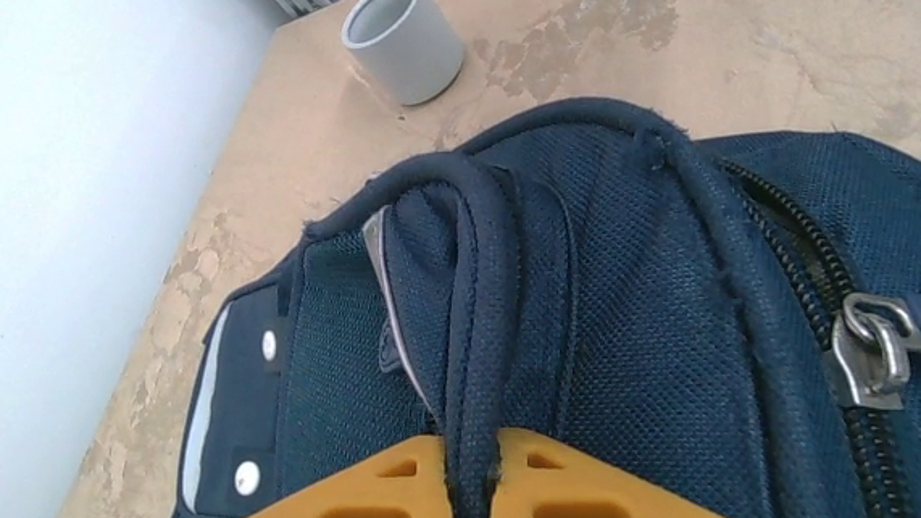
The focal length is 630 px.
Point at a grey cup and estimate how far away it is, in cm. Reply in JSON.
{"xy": [399, 34], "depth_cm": 45.9}
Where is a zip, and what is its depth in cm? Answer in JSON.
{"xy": [821, 292], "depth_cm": 9.7}
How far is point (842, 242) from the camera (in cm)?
10.8
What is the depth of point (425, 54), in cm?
47.8
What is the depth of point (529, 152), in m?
0.129
